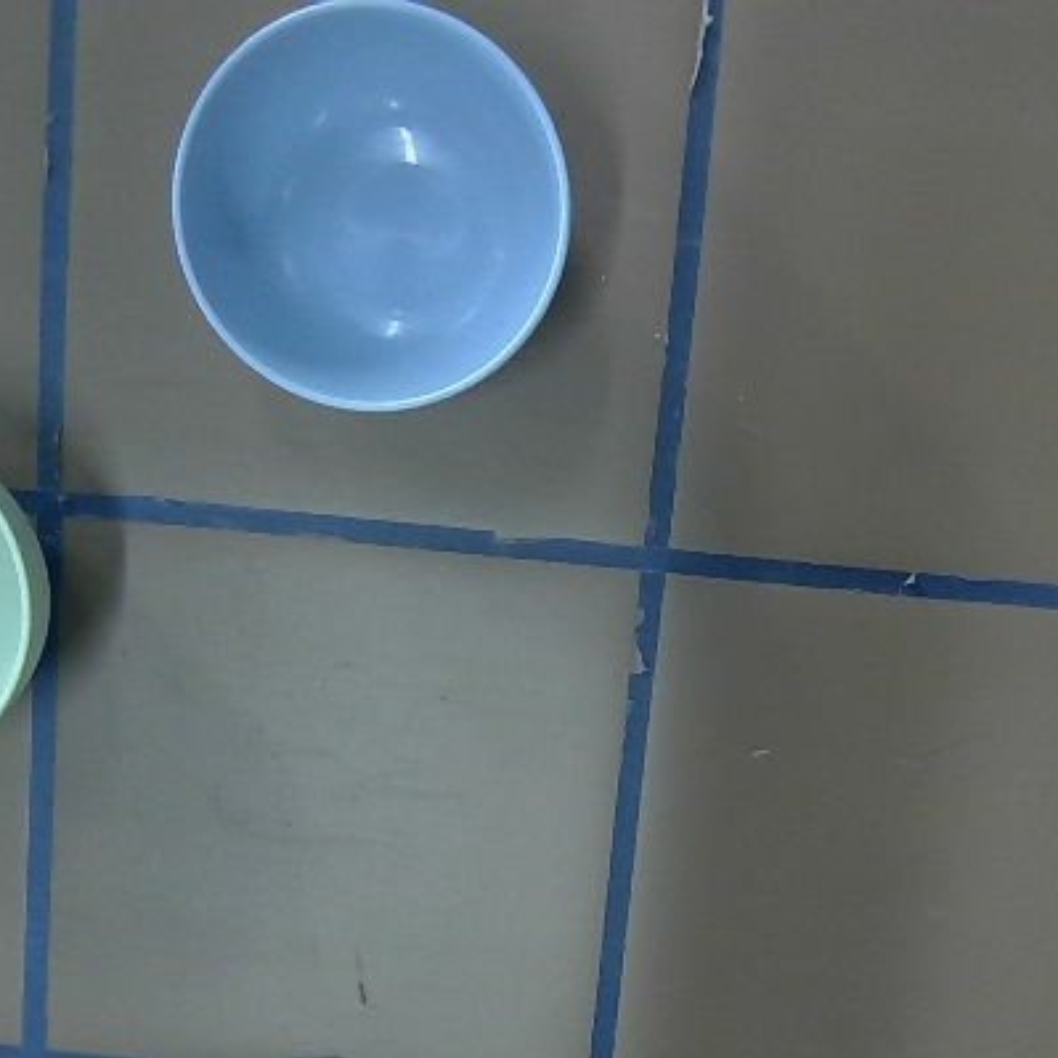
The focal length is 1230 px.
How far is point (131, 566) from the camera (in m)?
0.49
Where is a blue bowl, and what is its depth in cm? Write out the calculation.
Position in the image: (372, 178)
Edges: (173, 205), (568, 205)
Span in the image = 568 − 173 = 395 px
True span ≈ 13.4 cm
Depth = focal length × true span / span in the image = 1230 × 13.4 / 395 = 41.7 cm
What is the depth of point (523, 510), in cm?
48.5
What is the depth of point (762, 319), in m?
0.47
